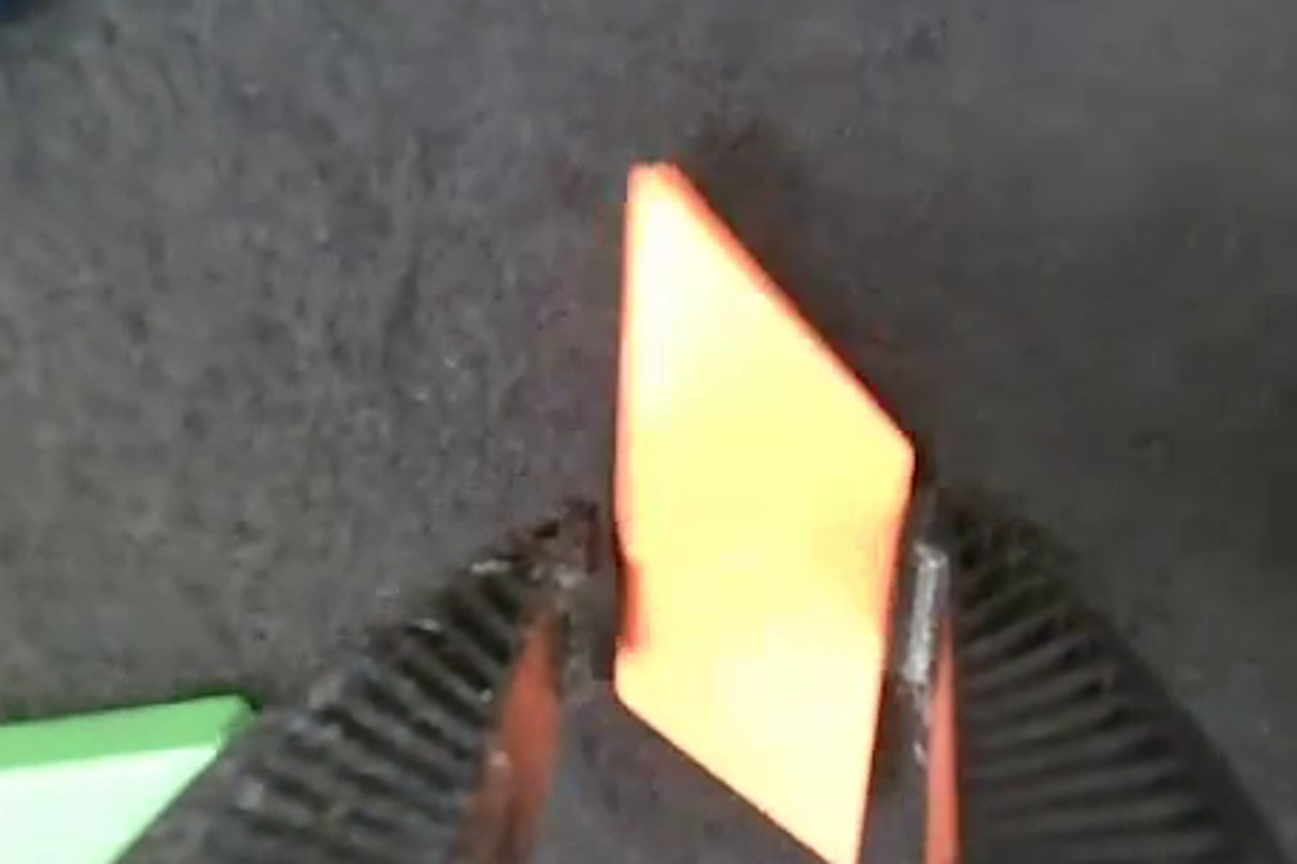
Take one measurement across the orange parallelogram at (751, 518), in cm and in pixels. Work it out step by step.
Physical span ≈ 2.7 cm
Edges: (618, 513), (906, 524)
Span in the image = √((906 - 618)² + (524 - 513)²) = 288 px
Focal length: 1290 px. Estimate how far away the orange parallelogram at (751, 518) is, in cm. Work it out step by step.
Distance = focal length · physical span / span in the image = 1290 · 2.7 / 288 = 12.1 cm
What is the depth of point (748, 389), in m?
0.113
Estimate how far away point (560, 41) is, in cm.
10.5
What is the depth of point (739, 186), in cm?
11.0
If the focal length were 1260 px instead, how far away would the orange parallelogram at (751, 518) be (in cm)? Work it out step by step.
Distance = focal length · physical span / span in the image = 1260 · 2.7 / 288 = 11.8 cm
